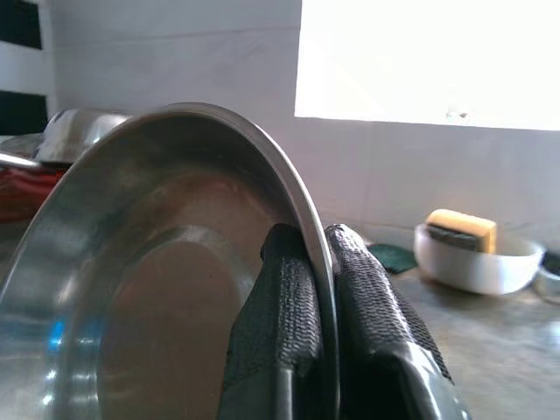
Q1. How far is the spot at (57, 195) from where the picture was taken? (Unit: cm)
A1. 16.1 cm

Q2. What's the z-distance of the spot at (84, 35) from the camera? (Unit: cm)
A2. 81.1 cm

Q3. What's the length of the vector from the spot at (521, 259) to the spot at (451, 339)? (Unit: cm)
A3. 12.7 cm

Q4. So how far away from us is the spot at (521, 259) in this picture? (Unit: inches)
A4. 14.4 in

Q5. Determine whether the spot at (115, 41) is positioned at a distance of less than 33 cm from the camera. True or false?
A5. False

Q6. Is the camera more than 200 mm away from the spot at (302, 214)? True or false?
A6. False

